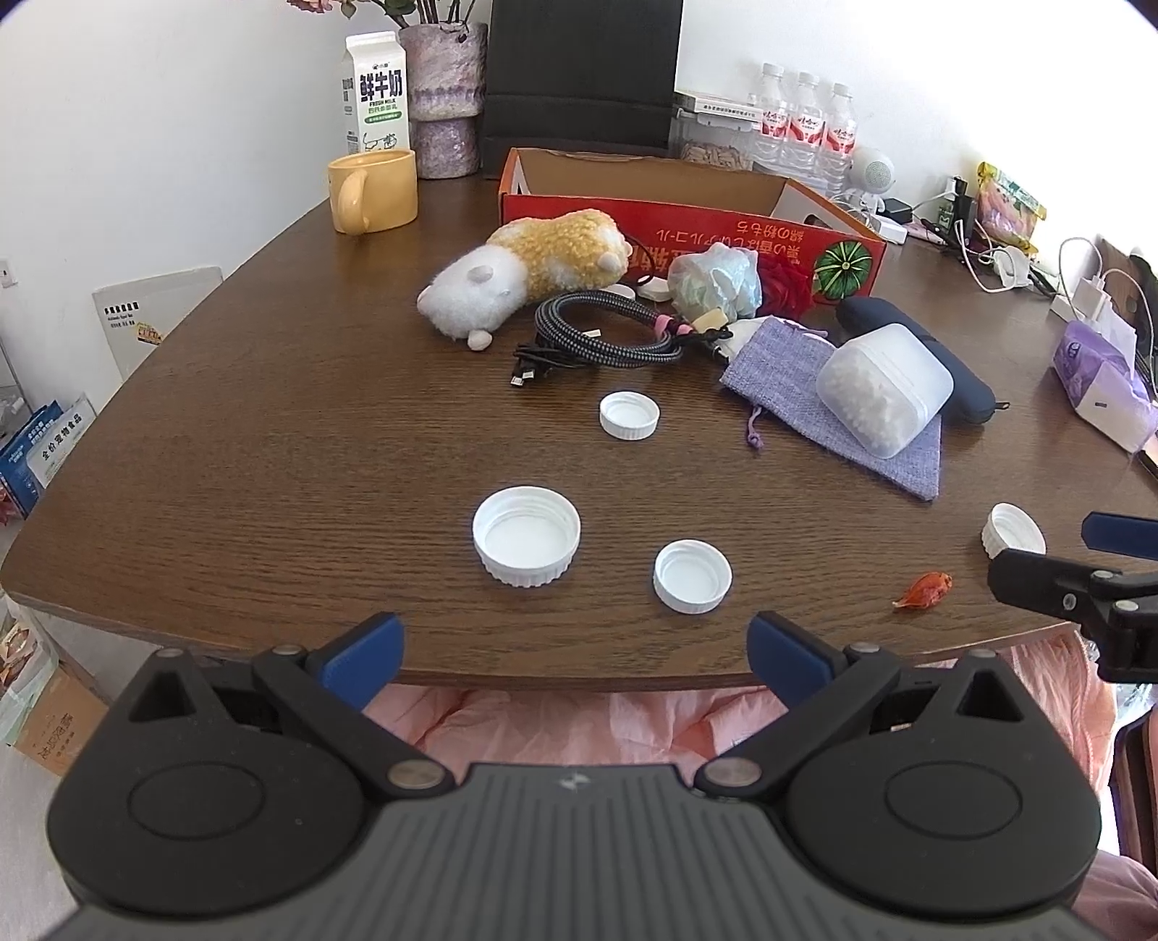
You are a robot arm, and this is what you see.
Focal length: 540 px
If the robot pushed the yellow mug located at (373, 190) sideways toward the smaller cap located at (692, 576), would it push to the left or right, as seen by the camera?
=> Right
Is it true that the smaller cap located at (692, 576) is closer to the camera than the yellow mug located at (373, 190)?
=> Yes
